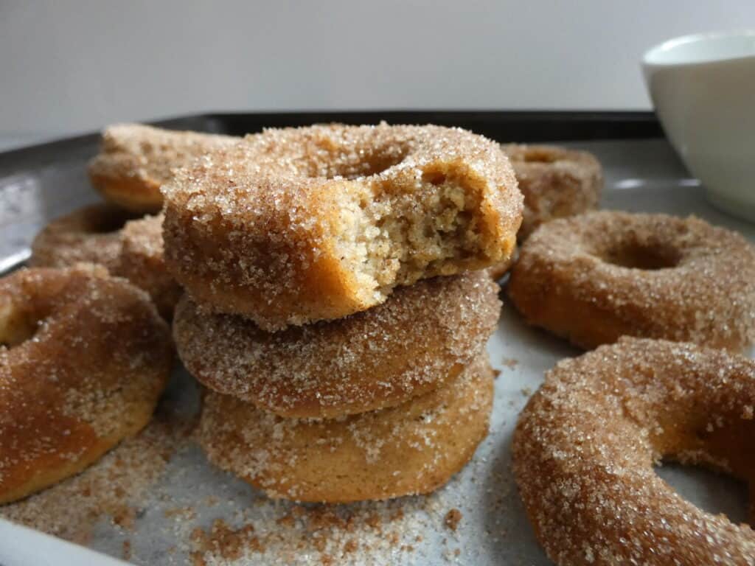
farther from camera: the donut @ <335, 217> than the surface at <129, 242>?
no

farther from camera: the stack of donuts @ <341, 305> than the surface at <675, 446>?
no

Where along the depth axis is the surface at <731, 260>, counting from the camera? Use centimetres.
The depth is 27.0 centimetres.

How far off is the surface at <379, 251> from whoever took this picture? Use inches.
Around 7.9 inches.

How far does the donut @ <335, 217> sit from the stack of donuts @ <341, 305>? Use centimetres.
It comes to 1.9 centimetres.

